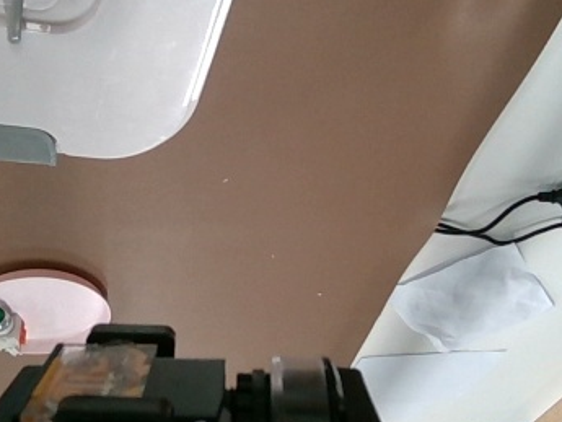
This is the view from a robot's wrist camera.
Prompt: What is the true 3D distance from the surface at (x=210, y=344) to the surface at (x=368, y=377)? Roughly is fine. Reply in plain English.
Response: Looks like 0.36 meters.

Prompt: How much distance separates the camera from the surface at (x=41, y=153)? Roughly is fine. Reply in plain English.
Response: Around 0.41 meters.

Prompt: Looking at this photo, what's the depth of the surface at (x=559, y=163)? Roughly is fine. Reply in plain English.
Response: 0.81 meters.

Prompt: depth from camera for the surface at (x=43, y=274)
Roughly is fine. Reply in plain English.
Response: I'd say 0.75 meters.

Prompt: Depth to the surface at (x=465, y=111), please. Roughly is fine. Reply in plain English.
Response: It's 0.69 meters away.

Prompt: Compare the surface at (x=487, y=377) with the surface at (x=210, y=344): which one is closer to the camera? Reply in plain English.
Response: The surface at (x=210, y=344) is closer to the camera.

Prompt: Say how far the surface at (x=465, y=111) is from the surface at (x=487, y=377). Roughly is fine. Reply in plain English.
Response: Approximately 0.77 meters.

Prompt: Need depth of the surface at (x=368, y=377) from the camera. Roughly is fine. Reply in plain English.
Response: Looks like 1.19 meters.

